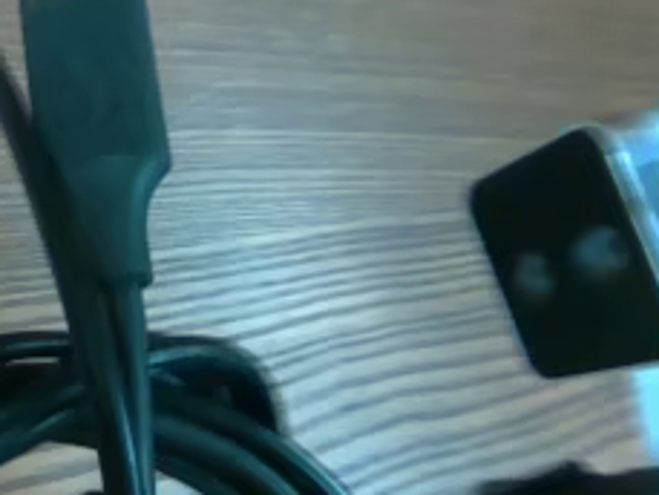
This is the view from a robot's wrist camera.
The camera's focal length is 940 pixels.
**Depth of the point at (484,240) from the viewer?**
~7.5 inches

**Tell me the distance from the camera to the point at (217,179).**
~11.3 inches

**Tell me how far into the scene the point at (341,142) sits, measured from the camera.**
~12.7 inches

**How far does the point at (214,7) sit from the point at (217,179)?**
~2.1 inches

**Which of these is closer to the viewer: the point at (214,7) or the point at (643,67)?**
The point at (214,7)

